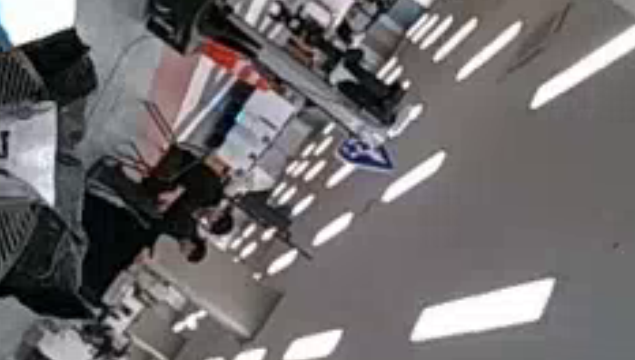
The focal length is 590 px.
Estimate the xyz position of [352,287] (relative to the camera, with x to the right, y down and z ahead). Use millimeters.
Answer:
(305, 997, 5584)

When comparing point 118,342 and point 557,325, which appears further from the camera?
point 118,342

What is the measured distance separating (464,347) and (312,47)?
6.430 ft

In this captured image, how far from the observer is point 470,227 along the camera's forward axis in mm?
4576

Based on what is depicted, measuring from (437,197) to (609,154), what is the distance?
189.2cm

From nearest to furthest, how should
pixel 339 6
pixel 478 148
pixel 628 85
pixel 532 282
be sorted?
pixel 532 282 < pixel 628 85 < pixel 478 148 < pixel 339 6

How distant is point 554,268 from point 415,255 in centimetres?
165.9

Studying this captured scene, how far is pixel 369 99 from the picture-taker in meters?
3.39

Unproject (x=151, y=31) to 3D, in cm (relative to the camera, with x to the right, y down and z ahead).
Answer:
(-99.9, -89.6, 343.3)

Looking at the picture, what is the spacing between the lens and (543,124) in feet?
15.66

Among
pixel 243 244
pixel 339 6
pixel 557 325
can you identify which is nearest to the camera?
pixel 557 325

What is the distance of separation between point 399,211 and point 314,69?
2778mm

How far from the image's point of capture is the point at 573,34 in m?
5.63

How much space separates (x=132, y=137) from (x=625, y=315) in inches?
160.27

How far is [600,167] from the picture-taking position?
372.1cm

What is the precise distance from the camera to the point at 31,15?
618mm

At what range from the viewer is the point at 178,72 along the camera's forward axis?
16.310ft

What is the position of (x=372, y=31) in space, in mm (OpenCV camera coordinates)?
(887, -2535, 10287)

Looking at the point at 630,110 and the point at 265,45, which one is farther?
the point at 630,110

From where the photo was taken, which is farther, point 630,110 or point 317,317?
point 317,317

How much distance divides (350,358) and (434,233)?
1.22 m

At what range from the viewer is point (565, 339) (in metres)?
2.94

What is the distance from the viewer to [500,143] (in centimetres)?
519.9
